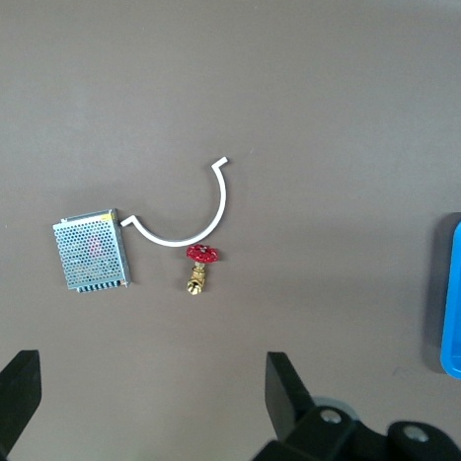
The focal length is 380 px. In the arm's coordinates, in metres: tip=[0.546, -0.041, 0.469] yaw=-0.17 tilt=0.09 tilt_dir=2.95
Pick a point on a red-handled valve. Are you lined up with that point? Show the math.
Red-handled valve: pixel (198, 253)
Spot straight below the gripper: (196, 242)
Error right in the image ≈ 0.005 m
Error up in the image ≈ -0.014 m
Image right, in the arm's axes = (cos(yaw), sin(yaw)) = (cos(-0.17), sin(-0.17)) = (0.986, -0.169)
Image up, in the arm's axes = (-sin(yaw), cos(yaw)) = (0.169, 0.986)
Move = error right × image right + error up × image up = 0.005 × (0.986, -0.169) + (-0.014) × (0.169, 0.986) = (0.003, -0.015) m
Target = tip + move = (0.546, -0.041) + (0.003, -0.015) = (0.549, -0.056) m
Length of the move = √(0.003² + (-0.015)²) = 0.015 m
Lined up (within 0.02 m)? 0.015 < 0.02, so yes
